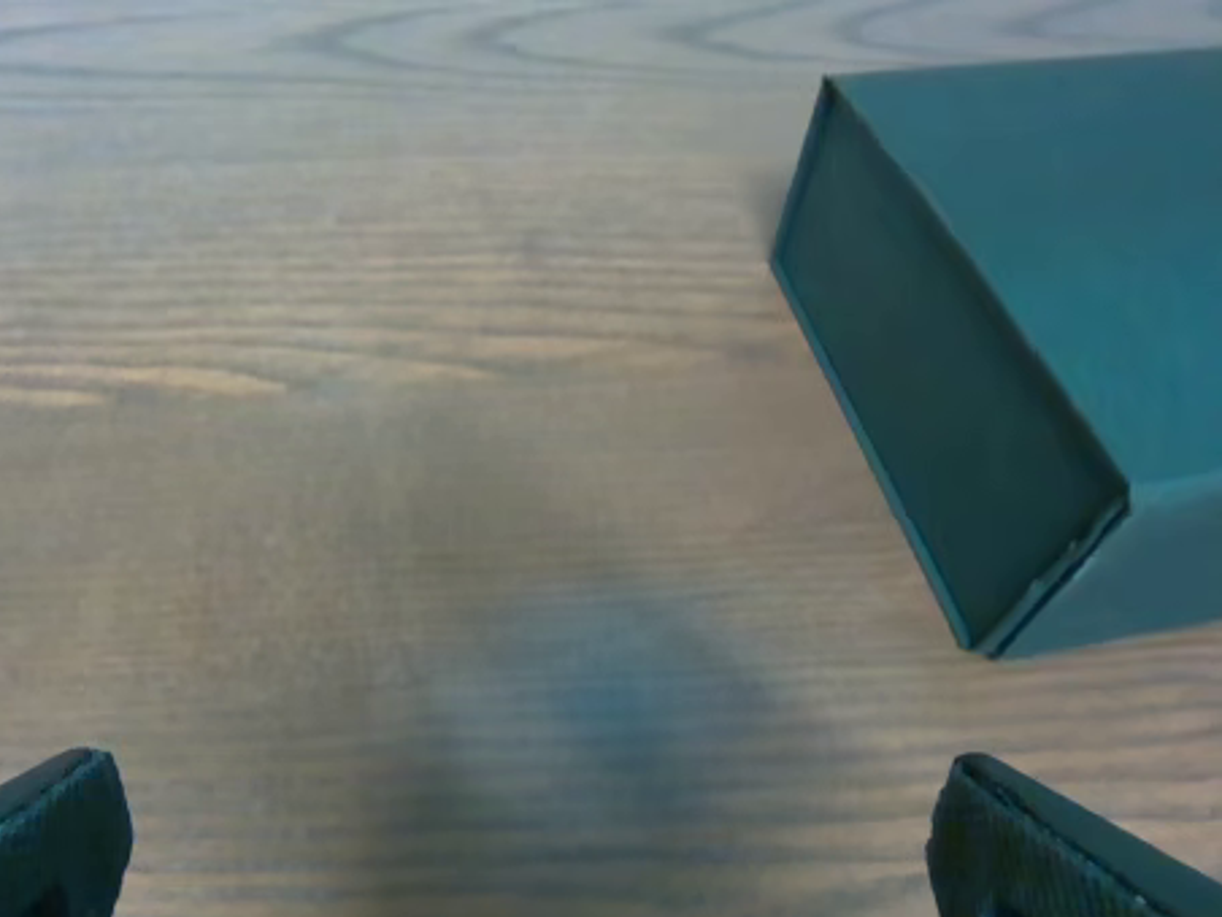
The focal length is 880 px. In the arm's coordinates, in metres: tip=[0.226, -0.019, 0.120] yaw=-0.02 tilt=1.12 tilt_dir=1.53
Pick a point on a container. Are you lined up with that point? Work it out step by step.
Container: pixel (1112, 298)
Where the gripper would land if lowered vertically: below the image
Offset right in the image ≈ 0.151 m
Offset up in the image ≈ 0.143 m
Image right, in the arm's axes = (cos(yaw), sin(yaw)) = (cos(-0.02), sin(-0.02)) = (1.000, -0.020)
Image up, in the arm's axes = (-sin(yaw), cos(yaw)) = (0.020, 1.000)
Move = offset right · image right + offset up · image up = 0.151 · (1.000, -0.020) + 0.143 · (0.020, 1.000) = (0.154, 0.140) m
New position = tip + move = (0.226, -0.019) + (0.154, 0.140) = (0.380, 0.121) m
Length of the move = √(0.154² + 0.140²) = 0.208 m
Lined up (within 0.02 m)? 0.208 ≥ 0.02, so no
